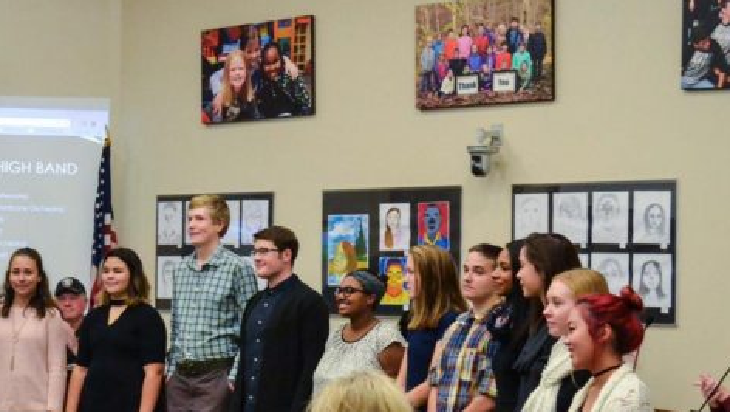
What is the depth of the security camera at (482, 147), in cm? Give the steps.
Opposite edges: (498, 124), (473, 176)
True span ≈ 30.5 cm
Span in pixels = √((498 - 473)² + (176 - 124)²) = 58 px
Focal length ≈ 1530 px
Distance from the camera = focal length · true span / span in pixels = 1530 · 30.5 / 58 = 804.6 cm
